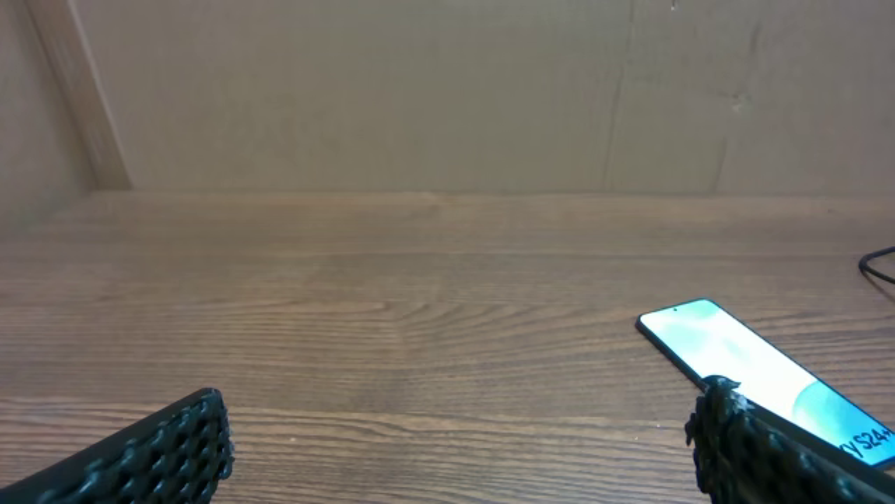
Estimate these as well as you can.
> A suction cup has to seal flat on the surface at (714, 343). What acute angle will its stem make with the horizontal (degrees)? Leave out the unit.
89
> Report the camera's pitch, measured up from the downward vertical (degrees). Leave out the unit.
59
